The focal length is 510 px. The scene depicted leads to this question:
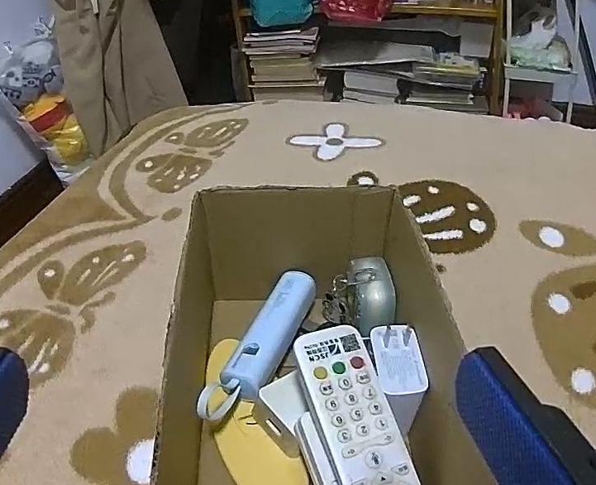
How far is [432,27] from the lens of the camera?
121.2 centimetres

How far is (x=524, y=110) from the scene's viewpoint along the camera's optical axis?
1.30 m

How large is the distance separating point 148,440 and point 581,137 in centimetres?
61.8

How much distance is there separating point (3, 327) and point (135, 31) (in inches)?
39.02

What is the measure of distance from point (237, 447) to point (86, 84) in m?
1.14

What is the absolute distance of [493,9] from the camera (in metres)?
1.10

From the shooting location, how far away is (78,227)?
53.2 centimetres

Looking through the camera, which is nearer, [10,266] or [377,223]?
[377,223]

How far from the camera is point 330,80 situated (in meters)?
1.33

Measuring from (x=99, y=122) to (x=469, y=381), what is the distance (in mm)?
1312

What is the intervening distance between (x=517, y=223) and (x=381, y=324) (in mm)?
212

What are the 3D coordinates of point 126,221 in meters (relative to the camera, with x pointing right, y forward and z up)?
(-0.186, 0.535, 0.022)

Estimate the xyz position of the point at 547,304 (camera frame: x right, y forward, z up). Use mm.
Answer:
(211, 392, -55)

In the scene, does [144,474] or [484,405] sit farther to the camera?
[144,474]

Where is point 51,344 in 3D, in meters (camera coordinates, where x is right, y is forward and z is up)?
(-0.207, 0.392, -0.090)

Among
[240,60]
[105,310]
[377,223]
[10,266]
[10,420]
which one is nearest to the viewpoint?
[10,420]

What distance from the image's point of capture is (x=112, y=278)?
1.492ft

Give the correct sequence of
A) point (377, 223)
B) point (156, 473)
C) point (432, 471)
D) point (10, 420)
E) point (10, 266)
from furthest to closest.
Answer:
point (10, 266) > point (377, 223) > point (432, 471) > point (156, 473) > point (10, 420)

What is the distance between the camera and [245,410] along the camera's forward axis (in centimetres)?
32.2

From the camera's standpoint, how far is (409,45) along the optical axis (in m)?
1.26

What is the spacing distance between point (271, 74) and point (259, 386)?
1.12m

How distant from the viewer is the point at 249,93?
135.8 centimetres

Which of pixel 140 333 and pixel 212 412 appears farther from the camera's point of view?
pixel 140 333
